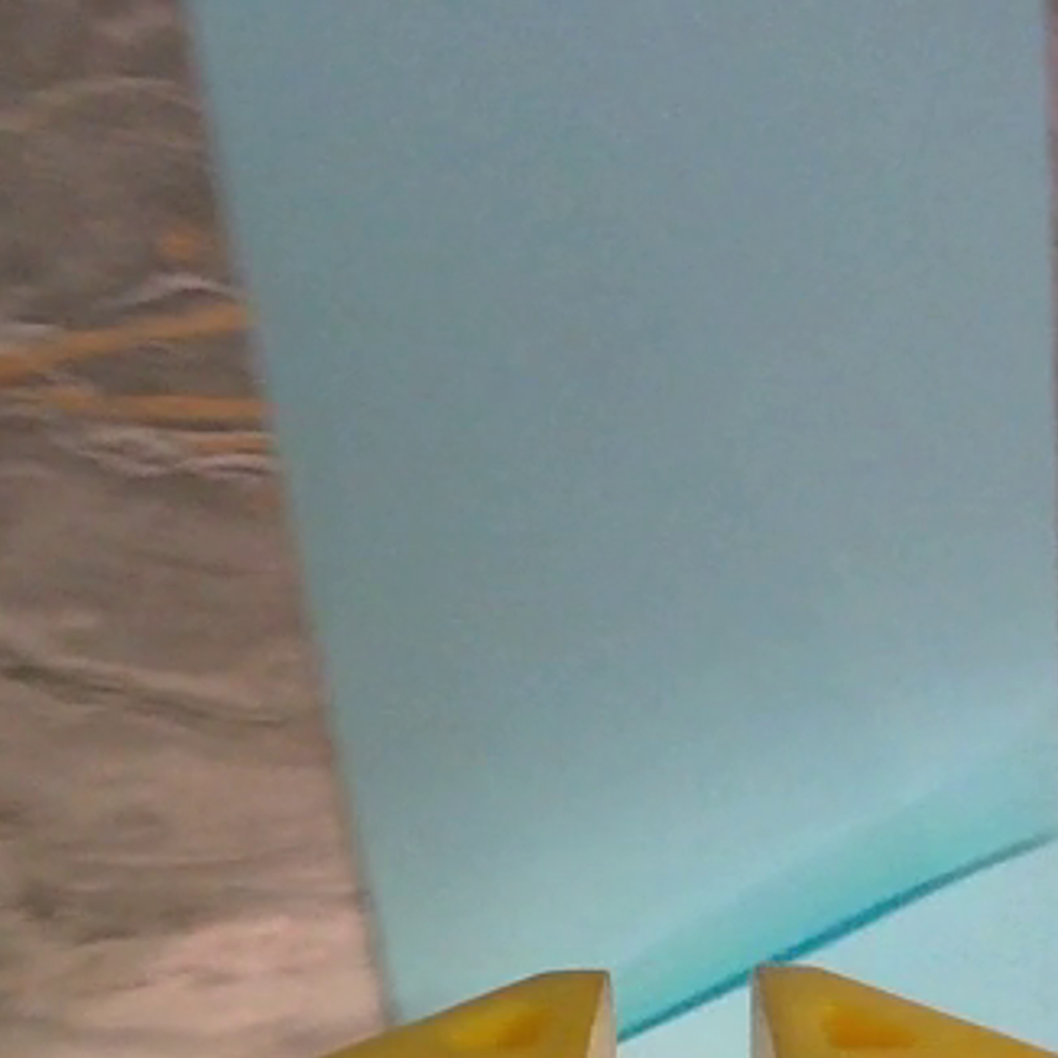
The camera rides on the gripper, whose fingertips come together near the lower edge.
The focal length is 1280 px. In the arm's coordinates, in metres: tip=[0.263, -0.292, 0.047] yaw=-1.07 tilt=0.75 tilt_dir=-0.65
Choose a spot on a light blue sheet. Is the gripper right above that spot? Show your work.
Light blue sheet: pixel (647, 241)
Going straight down, the gripper lands at: (450, 897)
Error right in the image ≈ 0.022 m
Error up in the image ≈ 0.060 m
Image right, in the arm's axes = (cos(yaw), sin(yaw)) = (cos(-1.07), sin(-1.07)) = (0.480, -0.877)
Image up, in the arm's axes = (-sin(yaw), cos(yaw)) = (0.877, 0.480)
Move = error right × image right + error up × image up = 0.022 × (0.480, -0.877) + 0.060 × (0.877, 0.480) = (0.063, 0.010) m
Goal = tip + move = (0.263, -0.292) + (0.063, 0.010) = (0.326, -0.282) m
Distance to move = √(0.063² + 0.010²) = 0.064 m
Lined up (within 0.02 m)? 0.064 ≥ 0.02, so no
